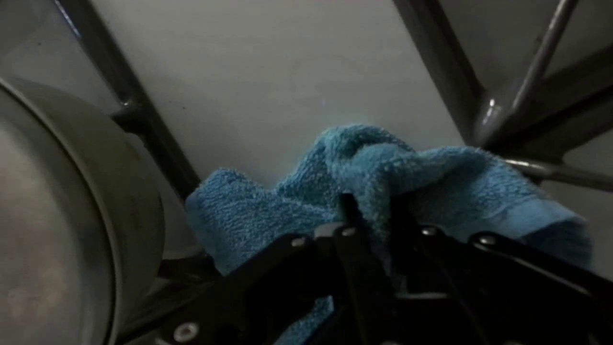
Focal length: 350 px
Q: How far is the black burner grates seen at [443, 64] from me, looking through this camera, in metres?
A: It's roughly 0.181 m from the lens.
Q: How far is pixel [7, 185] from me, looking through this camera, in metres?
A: It's roughly 0.113 m from the lens.
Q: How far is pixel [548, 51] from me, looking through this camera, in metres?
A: It's roughly 0.158 m from the lens.
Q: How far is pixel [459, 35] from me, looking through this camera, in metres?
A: It's roughly 0.182 m from the lens.
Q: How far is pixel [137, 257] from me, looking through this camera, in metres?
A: It's roughly 0.148 m from the lens.
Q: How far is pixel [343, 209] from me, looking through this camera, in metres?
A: It's roughly 0.151 m from the lens.
